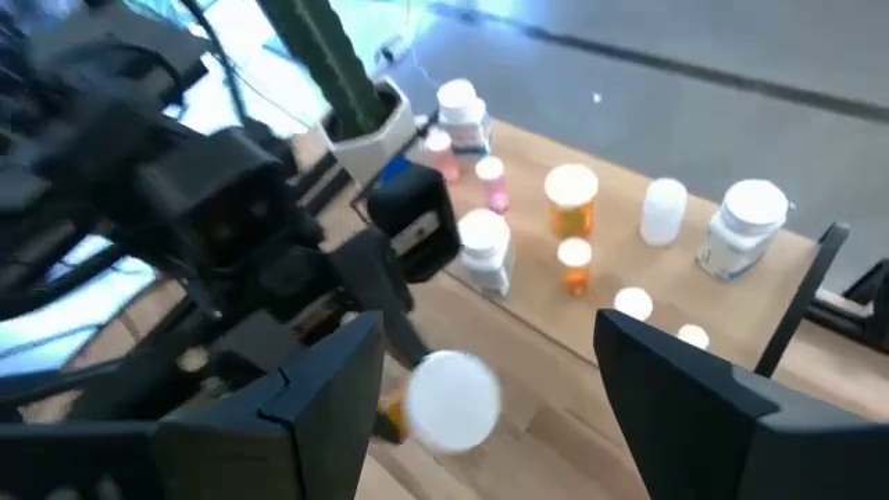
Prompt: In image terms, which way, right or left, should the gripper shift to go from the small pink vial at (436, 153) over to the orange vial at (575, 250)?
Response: Right

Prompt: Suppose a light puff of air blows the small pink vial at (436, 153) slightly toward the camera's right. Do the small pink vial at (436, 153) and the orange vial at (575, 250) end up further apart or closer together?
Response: Closer together

